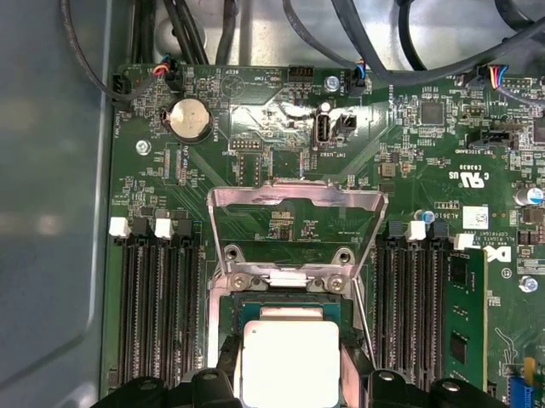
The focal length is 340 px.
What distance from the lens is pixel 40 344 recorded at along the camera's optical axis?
0.12 metres

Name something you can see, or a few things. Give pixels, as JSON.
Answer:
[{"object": "raised load plate", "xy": [294, 198]}]

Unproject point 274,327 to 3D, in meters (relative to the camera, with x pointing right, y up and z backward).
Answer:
(0.001, -0.053, -0.149)

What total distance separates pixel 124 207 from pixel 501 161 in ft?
0.64

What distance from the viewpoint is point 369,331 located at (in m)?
0.17

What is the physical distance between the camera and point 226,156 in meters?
0.17

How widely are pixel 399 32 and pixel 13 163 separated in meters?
0.19

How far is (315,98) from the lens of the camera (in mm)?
173

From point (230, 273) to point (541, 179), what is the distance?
165mm

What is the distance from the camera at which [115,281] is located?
16.5 cm

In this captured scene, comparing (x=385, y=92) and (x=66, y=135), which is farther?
(x=385, y=92)

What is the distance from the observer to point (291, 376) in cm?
14.9

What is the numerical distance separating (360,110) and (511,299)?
0.12 meters

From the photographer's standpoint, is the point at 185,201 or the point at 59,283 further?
the point at 185,201

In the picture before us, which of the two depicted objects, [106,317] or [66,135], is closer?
[66,135]

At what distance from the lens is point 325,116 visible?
159mm

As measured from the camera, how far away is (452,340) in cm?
15.5

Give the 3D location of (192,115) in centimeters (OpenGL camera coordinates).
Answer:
(-3.9, 4.6, -16.7)
